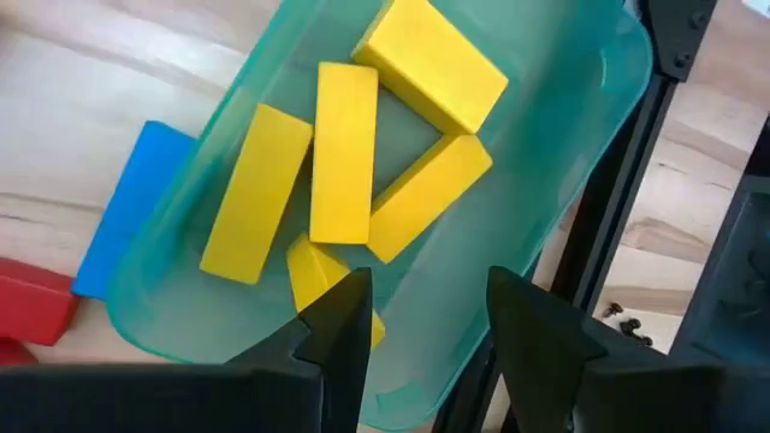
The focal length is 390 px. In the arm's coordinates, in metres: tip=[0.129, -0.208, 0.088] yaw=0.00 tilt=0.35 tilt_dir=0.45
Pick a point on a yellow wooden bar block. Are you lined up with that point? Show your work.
Yellow wooden bar block: at (345, 110)
Going straight down, the gripper lands at: (369, 233)
Gap right in the picture ~ -0.009 m
Gap up in the picture ~ 0.052 m
Picture right, in the arm's axes = (cos(yaw), sin(yaw)) = (cos(0.00), sin(0.00)) = (1.000, 0.000)
Picture up, in the arm's axes = (-sin(yaw), cos(yaw)) = (0.000, 1.000)
Move = gap right * picture right + gap up * picture up = -0.009 * (1.000, 0.000) + 0.052 * (0.000, 1.000) = (-0.009, 0.052) m
Goal = tip + move = (0.129, -0.208) + (-0.009, 0.052) = (0.120, -0.156) m
Distance to move = sqrt((-0.009)**2 + 0.052**2) = 0.053 m
Lined up (within 0.02 m)? 0.053 >= 0.02, so no
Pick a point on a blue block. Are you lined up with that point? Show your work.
Blue block: at (164, 144)
Going straight down, the gripper lands at: (369, 233)
Gap right in the picture ~ -0.078 m
Gap up in the picture ~ 0.038 m
Picture right, in the arm's axes = (cos(yaw), sin(yaw)) = (cos(0.00), sin(0.00)) = (1.000, 0.000)
Picture up, in the arm's axes = (-sin(yaw), cos(yaw)) = (0.000, 1.000)
Move = gap right * picture right + gap up * picture up = -0.078 * (1.000, 0.000) + 0.038 * (0.000, 1.000) = (-0.078, 0.038) m
Goal = tip + move = (0.129, -0.208) + (-0.078, 0.038) = (0.051, -0.170) m
Distance to move = sqrt((-0.078)**2 + 0.038**2) = 0.087 m
Lined up (within 0.02 m)? 0.087 >= 0.02, so no
